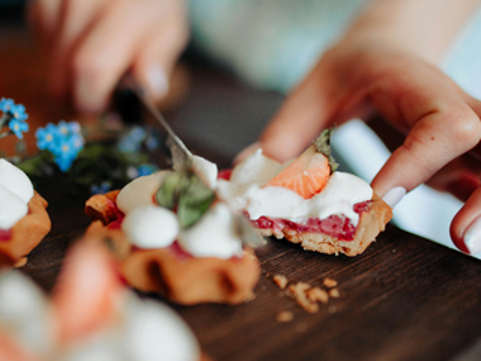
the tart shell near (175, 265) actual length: 66mm
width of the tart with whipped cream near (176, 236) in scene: 66mm
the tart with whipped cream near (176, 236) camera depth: 217mm
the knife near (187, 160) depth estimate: 249mm
